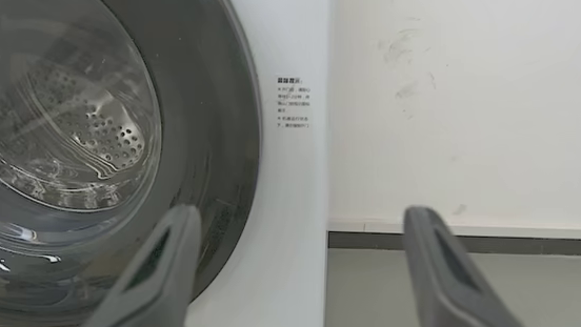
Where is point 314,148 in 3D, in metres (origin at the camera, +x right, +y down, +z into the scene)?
(0.021, -0.014, 0.486)

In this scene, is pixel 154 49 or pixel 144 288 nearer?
pixel 144 288

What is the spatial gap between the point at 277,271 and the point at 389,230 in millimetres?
681

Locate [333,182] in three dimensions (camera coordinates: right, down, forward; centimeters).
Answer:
(9.3, 4.2, 116.1)

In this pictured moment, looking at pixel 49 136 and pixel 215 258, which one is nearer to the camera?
pixel 215 258

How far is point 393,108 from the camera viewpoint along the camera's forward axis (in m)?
1.086

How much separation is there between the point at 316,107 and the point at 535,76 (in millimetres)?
738

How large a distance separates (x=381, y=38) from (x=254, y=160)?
67.0 cm

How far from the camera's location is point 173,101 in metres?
0.460

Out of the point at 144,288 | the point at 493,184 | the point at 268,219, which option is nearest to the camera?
the point at 144,288

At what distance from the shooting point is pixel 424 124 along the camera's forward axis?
1.089 metres

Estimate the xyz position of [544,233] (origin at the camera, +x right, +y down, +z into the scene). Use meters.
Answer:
(0.560, 0.155, 1.136)

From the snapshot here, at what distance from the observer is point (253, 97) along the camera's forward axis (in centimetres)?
43.3

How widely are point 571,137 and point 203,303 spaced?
866 millimetres

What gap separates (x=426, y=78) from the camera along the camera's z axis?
1.056m

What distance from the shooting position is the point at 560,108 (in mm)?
1049

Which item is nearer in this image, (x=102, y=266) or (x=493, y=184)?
(x=102, y=266)

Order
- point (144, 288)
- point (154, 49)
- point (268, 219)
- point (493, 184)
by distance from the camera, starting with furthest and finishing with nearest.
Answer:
point (493, 184)
point (268, 219)
point (154, 49)
point (144, 288)

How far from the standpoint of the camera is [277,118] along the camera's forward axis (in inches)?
18.83

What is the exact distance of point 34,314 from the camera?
1.755ft

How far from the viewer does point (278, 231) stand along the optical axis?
1.708ft

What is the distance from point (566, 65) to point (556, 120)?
0.110 meters

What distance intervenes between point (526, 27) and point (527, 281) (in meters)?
0.511
